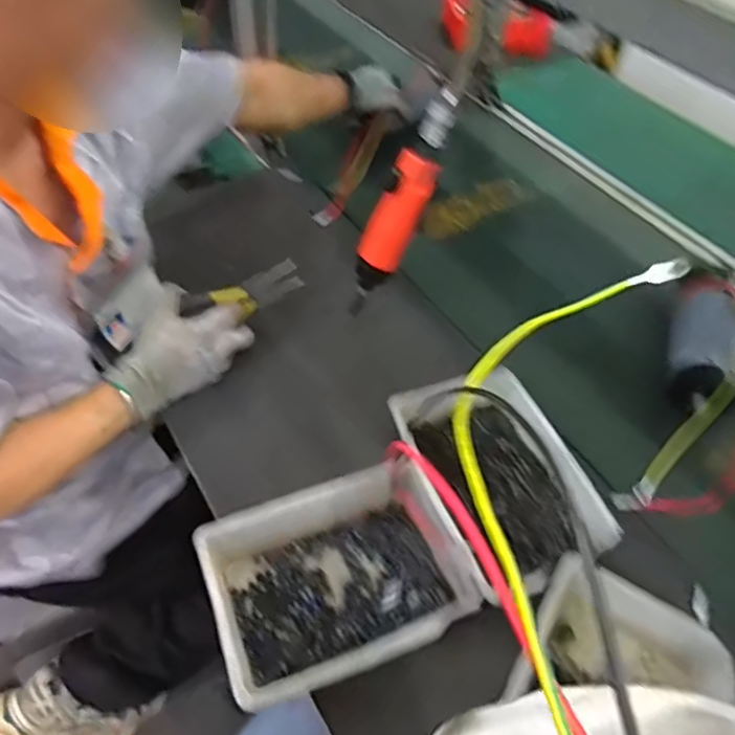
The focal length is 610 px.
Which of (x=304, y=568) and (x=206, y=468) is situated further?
(x=206, y=468)

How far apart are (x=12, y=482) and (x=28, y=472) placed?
16 mm

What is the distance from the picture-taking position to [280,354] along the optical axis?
2.324 ft

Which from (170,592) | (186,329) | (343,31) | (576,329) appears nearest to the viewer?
(186,329)

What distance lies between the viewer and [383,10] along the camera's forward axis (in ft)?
5.88

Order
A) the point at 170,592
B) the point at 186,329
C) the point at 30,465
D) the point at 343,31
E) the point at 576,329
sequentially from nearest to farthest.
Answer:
1. the point at 30,465
2. the point at 186,329
3. the point at 170,592
4. the point at 576,329
5. the point at 343,31

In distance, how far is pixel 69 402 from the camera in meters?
0.60

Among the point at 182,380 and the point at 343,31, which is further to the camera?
the point at 343,31

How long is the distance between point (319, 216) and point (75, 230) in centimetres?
36.6

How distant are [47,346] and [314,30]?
37.62 inches

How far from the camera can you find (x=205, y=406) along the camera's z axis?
67.7cm

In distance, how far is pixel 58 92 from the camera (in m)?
0.49

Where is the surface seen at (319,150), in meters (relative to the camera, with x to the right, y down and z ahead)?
(-0.090, -0.410, 1.159)

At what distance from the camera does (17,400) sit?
0.54 meters

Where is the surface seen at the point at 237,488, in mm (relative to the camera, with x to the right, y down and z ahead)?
(-140, 130, 661)

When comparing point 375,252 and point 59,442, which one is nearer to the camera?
point 59,442

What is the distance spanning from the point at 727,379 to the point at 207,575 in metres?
0.54

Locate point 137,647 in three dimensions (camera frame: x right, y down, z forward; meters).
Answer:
(-0.307, 0.374, 0.820)

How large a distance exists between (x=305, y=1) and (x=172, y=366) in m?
0.93

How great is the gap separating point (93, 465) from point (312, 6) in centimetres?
101.1

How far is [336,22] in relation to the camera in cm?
125.7

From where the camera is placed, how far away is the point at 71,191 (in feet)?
1.82

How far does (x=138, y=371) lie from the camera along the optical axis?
623mm
